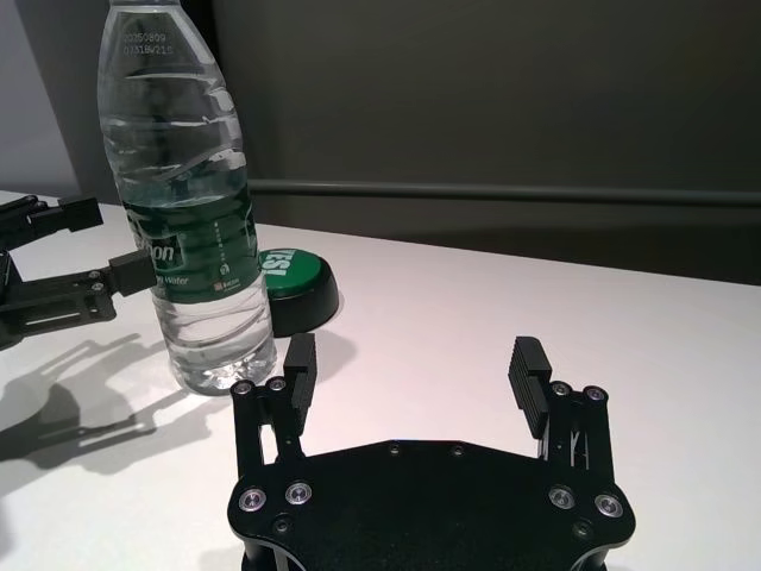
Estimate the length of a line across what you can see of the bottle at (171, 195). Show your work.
Real size ≈ 5.7 cm
Endpoints: (123, 205), (246, 181)
Size in the image = √((246 - 123)² + (205 - 181)²) = 125 px
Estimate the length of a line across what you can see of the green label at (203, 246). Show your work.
Real size ≈ 5.2 cm
Endpoints: (151, 254), (256, 240)
Size in the image = √((256 - 151)² + (254 - 240)²) = 106 px
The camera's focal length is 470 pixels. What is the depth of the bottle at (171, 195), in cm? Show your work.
Depth = focal length · real size / size in the image = 470 · 5.7 / 125 = 21.4 cm
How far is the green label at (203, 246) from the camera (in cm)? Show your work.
Depth = focal length · real size / size in the image = 470 · 5.2 / 106 = 23.1 cm
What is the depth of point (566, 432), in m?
0.127
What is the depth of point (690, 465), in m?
0.228
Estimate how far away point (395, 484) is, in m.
0.100
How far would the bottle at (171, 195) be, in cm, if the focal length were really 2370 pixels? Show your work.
Depth = focal length · real size / size in the image = 2370 · 5.7 / 125 = 108.1 cm
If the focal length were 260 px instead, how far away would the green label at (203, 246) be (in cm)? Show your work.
Depth = focal length · real size / size in the image = 260 · 5.2 / 106 = 12.8 cm
